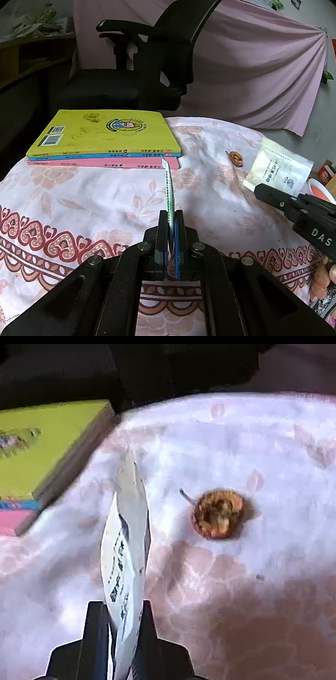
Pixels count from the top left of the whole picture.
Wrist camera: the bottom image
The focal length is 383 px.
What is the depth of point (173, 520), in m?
0.190
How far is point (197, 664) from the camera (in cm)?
12.9
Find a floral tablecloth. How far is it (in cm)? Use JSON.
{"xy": [333, 484], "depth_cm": 17.4}
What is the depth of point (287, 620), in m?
0.136
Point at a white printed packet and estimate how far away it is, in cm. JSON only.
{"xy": [126, 558], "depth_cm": 9.9}
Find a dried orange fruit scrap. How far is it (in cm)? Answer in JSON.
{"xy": [219, 513], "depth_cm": 18.3}
